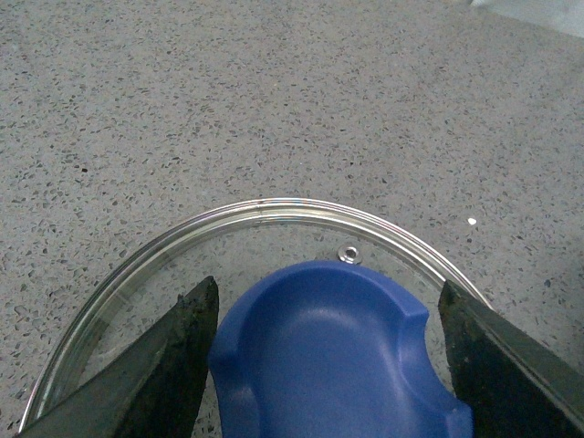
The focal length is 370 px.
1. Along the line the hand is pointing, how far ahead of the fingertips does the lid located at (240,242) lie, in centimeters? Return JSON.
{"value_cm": 5}
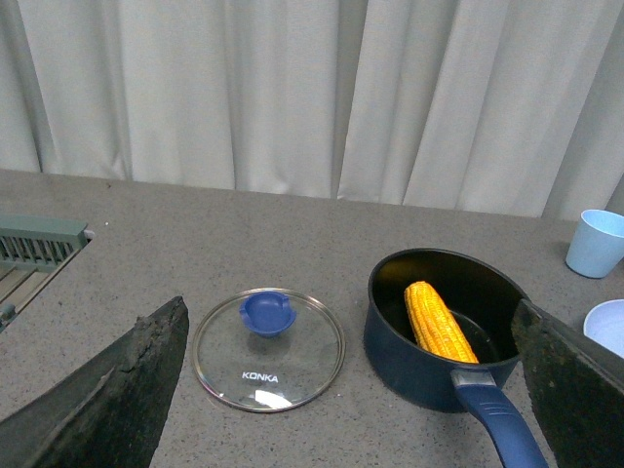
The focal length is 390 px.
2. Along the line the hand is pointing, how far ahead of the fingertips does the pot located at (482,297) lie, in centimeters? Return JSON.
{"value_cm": 28}
